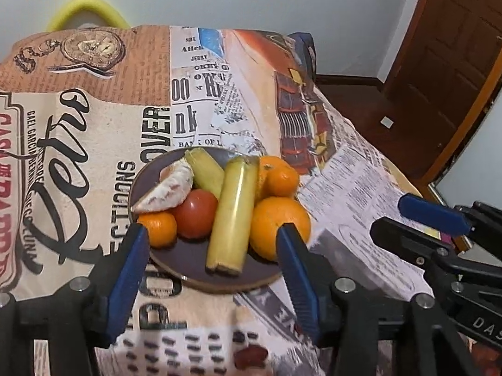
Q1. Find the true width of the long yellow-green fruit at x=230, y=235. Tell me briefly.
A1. It measures about 3 cm.

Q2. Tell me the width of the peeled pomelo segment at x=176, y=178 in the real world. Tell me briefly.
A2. It measures about 3 cm.

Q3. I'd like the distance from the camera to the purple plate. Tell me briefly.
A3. That's 25 cm.

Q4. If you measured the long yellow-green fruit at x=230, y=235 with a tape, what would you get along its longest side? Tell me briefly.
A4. Maybe 11 cm.

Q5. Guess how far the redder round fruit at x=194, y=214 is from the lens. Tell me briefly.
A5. Looks like 26 cm.

